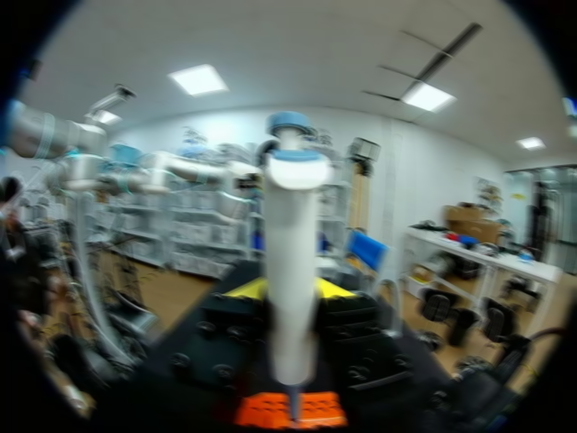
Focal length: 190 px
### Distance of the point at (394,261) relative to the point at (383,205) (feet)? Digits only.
8.5

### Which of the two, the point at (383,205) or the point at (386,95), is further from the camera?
point at (383,205)

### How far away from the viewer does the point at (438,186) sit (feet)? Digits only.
8.7

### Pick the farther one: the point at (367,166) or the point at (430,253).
point at (430,253)

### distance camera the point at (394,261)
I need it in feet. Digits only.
1.3

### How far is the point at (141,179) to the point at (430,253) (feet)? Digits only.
12.4

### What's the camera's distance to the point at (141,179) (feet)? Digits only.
2.1

